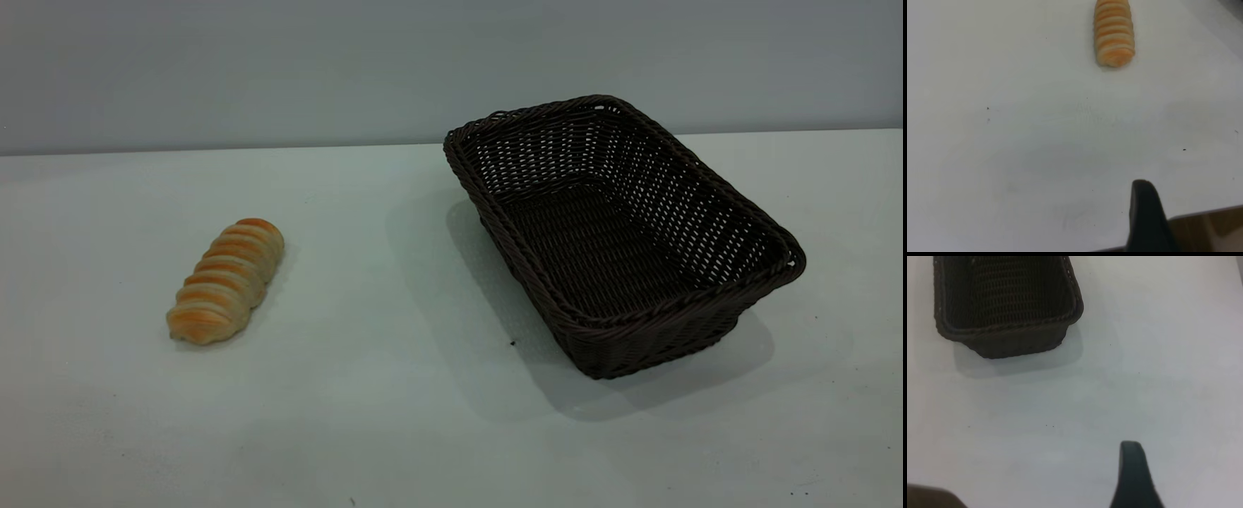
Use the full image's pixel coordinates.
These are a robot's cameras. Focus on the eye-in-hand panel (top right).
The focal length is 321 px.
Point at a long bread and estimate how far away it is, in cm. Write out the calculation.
Location: (1114, 32)
Opposite edges: (1094, 34), (1134, 33)
Size in pixels = sqrt((1134 - 1094)^2 + (34 - 33)^2) = 40 px
Actual size ≈ 6.5 cm
Depth = focal length * actual size / size in pixels = 321 * 6.5 / 40 = 52.2 cm
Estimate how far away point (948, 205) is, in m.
0.435
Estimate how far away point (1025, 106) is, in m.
0.503
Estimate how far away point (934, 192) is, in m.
0.443
